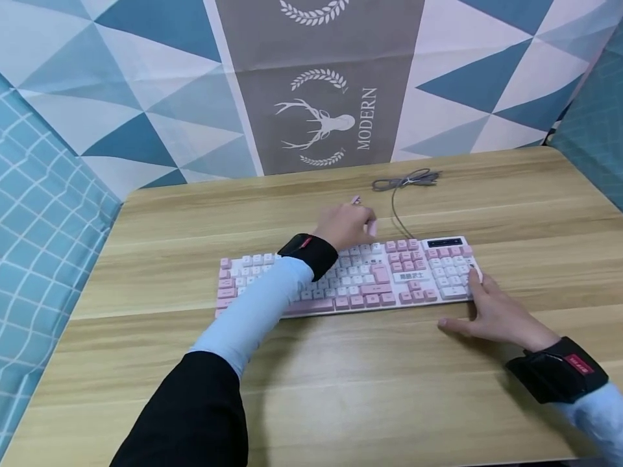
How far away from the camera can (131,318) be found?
0.496 meters

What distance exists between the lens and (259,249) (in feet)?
1.856

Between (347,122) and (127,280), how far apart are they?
535 millimetres

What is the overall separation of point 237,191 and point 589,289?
0.659m

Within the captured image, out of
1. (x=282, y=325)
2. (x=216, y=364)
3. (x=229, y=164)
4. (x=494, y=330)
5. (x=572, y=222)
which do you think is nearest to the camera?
(x=216, y=364)

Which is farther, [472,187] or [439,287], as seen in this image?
[472,187]

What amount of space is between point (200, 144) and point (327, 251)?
1.341 ft

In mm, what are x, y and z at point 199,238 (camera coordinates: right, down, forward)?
(-225, 11, 598)

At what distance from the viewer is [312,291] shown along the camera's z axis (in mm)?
482

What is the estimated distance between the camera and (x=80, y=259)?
0.585 m

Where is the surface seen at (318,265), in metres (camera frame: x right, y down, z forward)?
(0.009, 0.048, 0.406)

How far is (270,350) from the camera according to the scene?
0.450 m

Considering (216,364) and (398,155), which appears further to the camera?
(398,155)

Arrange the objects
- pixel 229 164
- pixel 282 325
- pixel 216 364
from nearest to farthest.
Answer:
pixel 216 364 < pixel 282 325 < pixel 229 164

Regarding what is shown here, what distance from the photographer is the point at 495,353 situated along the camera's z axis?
0.427 meters

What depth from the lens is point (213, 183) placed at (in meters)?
0.714

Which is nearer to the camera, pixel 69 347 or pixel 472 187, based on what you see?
pixel 69 347

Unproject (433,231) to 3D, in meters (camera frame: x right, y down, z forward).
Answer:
(0.225, -0.004, 0.563)

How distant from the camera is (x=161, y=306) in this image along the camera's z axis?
0.503m

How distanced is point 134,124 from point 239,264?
37.4cm

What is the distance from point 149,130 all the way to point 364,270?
0.518 metres

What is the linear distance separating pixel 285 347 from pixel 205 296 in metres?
0.169

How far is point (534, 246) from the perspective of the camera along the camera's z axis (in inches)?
20.75
